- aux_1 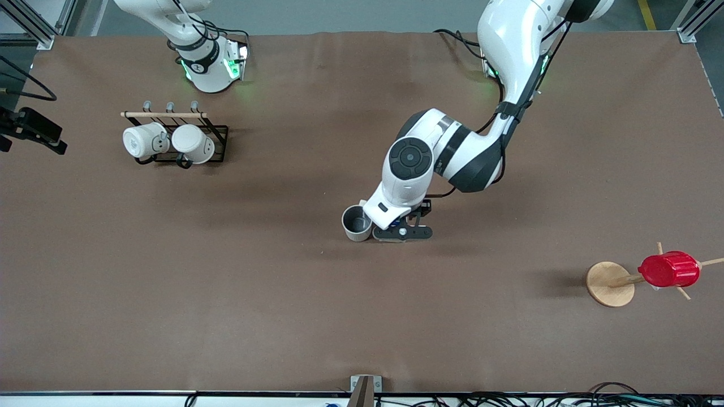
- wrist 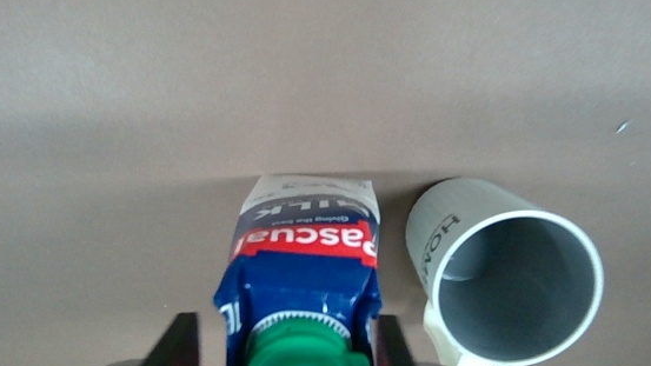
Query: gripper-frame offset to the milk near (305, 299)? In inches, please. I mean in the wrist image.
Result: right by 0.3, up by 1.2, back by 1.2
